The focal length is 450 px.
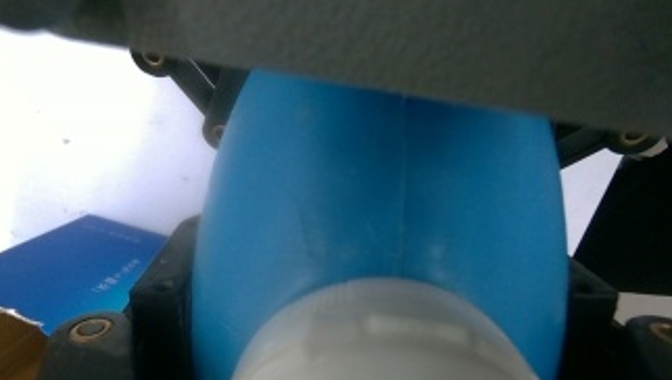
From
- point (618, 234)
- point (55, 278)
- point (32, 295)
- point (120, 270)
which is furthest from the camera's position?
point (618, 234)

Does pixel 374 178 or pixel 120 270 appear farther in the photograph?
pixel 120 270

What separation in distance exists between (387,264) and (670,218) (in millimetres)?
530

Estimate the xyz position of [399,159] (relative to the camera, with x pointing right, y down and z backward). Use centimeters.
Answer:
(0.9, -0.4, -6.8)

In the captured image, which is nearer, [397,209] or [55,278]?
[397,209]

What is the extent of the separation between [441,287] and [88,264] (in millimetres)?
286

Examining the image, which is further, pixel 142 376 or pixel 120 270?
pixel 120 270

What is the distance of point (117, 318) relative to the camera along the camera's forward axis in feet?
0.236

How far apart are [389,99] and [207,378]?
55mm

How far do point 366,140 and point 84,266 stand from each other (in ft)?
0.915

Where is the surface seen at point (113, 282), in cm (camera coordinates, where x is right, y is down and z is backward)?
(-14.0, 5.9, -27.2)

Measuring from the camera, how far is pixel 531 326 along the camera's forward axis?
73 millimetres

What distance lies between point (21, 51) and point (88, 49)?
2.21 inches

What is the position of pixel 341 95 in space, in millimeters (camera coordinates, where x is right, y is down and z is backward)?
(1, -15, -71)

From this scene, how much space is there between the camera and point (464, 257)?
0.222ft

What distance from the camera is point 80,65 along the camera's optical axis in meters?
0.341

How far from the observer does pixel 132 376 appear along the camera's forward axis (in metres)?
0.058

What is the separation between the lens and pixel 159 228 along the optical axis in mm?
367

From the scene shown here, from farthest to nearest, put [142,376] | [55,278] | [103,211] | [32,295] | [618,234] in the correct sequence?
[618,234] → [103,211] → [55,278] → [32,295] → [142,376]

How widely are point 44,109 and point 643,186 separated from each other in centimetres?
56.2

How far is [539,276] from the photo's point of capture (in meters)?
0.074

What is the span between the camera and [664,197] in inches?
18.78

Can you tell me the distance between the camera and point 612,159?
349 mm
